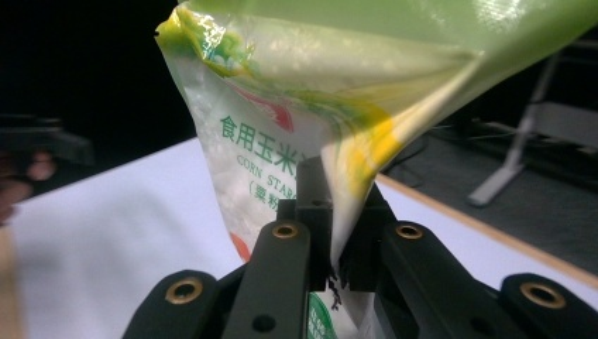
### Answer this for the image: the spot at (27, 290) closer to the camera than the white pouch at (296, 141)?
no

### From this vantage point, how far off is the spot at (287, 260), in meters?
0.06 meters

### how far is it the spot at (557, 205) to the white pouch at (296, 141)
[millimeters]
1764 millimeters

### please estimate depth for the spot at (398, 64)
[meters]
0.07 meters

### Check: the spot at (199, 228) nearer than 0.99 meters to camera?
yes

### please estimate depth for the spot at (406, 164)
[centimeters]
172 centimeters

